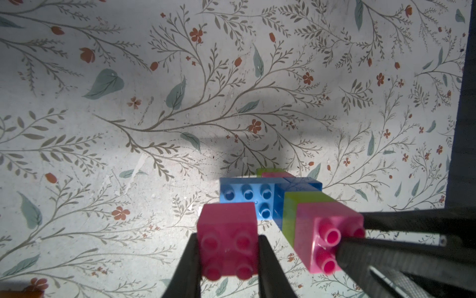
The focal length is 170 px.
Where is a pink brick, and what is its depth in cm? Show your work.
Location: (228, 240)
Edge pixels: (198, 242), (257, 240)
Size in the image = √((257 − 198)² + (242 − 240)²) = 59 px
True size ≈ 2.9 cm
Distance = focal length × true size ÷ size in the image = 170 × 2.9 ÷ 59 = 8.4 cm
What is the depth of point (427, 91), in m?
0.28
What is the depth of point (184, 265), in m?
0.07
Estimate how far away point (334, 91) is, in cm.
22.6
